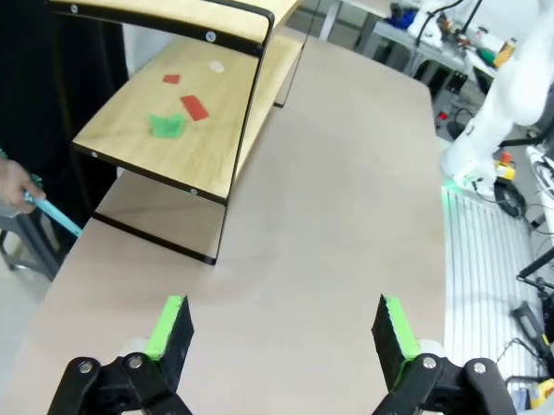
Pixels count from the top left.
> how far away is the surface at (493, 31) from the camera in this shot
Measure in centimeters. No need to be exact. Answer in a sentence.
Looking through the camera, the surface at (493, 31) is about 257 cm away.
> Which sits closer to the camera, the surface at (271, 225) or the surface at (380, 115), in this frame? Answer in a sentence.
Of the two, the surface at (271, 225) and the surface at (380, 115), the one nearest the camera is the surface at (271, 225).
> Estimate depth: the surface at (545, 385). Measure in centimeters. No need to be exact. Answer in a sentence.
The distance between the lens and the surface at (545, 385) is 56 cm.
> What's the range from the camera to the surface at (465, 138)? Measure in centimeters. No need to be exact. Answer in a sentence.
The camera sees the surface at (465, 138) at a depth of 89 cm.
